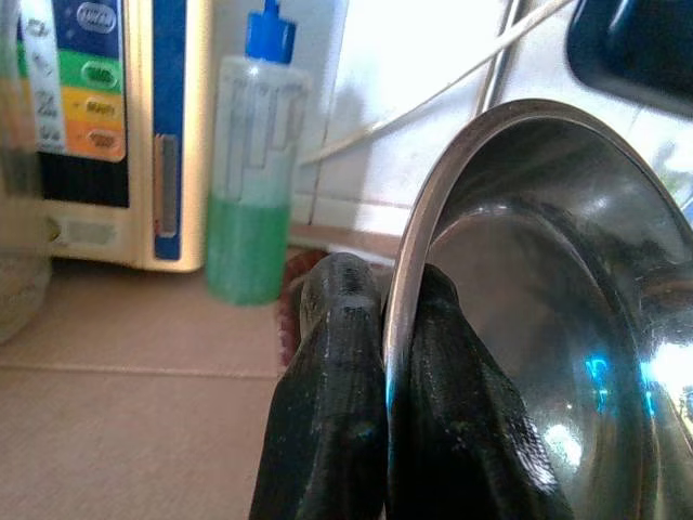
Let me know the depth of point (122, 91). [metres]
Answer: 0.255 metres
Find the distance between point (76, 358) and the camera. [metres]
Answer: 0.244 metres
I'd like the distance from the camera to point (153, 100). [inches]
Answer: 10.2 inches
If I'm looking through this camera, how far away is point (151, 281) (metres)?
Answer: 0.323 metres
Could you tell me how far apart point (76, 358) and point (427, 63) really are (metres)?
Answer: 0.413 metres
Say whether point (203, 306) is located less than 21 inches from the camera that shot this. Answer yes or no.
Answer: yes
